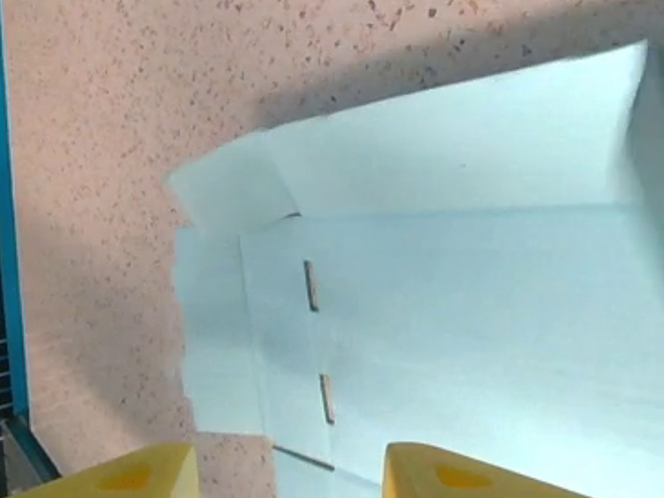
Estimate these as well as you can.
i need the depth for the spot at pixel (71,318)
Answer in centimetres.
Roughly 50.1 centimetres.

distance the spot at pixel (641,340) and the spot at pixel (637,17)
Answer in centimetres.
Roughly 7.7 centimetres.

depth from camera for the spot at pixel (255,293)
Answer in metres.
Roughly 0.310 metres.

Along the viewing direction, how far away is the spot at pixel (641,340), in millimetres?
Roughly 181 millimetres.

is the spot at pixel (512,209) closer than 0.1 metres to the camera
Nope.

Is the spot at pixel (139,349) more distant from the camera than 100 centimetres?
Nope.

